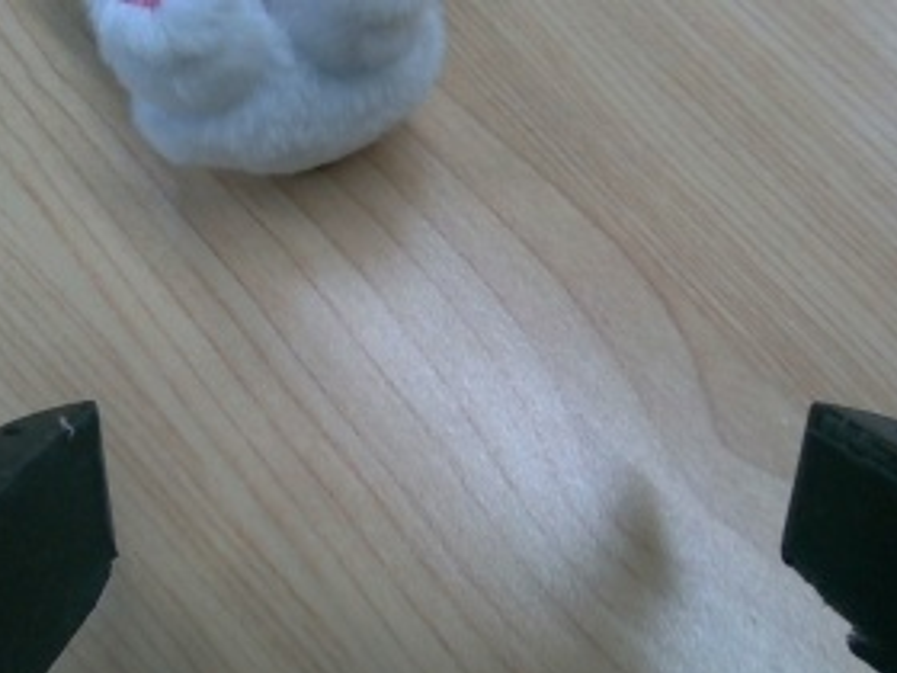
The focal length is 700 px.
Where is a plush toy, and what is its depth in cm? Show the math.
Position in the image: (267, 84)
Endpoints: (123, 86), (430, 86)
Apparent size = 430 - 123 = 307 px
True size ≈ 4.8 cm
Depth = focal length * true size / apparent size = 700 * 4.8 / 307 = 10.9 cm
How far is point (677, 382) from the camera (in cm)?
12.6
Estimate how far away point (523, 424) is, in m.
0.123
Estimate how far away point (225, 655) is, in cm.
11.3
